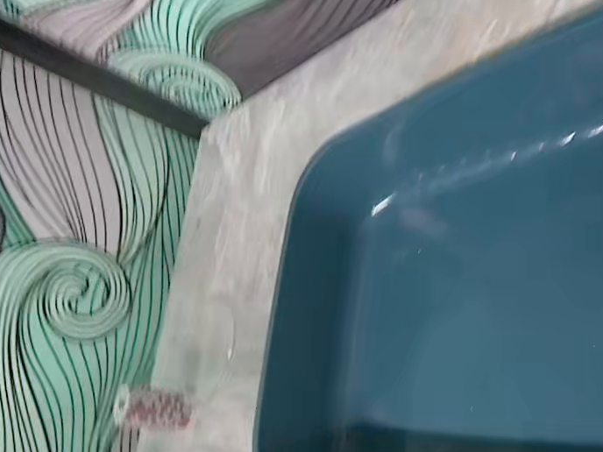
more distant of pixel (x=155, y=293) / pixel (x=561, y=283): pixel (x=155, y=293)
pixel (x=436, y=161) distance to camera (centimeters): 41.7
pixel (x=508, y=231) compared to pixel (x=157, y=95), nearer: pixel (x=508, y=231)
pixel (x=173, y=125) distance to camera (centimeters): 92.0
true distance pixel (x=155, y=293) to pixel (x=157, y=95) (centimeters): 25.7
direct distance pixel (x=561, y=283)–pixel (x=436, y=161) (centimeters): 13.2
